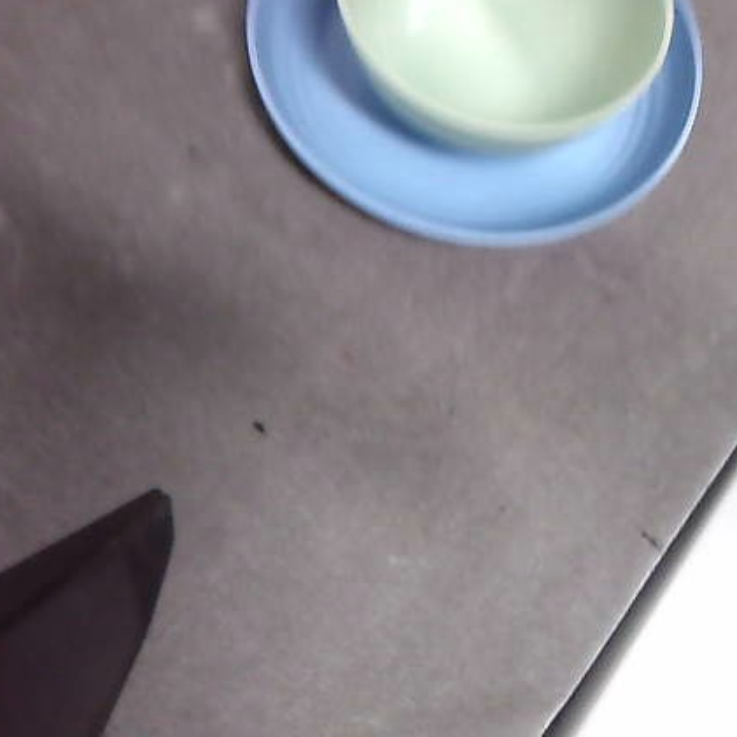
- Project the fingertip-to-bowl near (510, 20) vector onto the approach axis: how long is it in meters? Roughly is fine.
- roughly 0.29m
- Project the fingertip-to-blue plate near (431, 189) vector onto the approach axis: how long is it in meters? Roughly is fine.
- roughly 0.23m
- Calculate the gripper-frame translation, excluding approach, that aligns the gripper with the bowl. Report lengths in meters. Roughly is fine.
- right 0.02m / up 0.07m
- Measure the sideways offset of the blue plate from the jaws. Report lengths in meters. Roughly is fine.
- left 0.02m
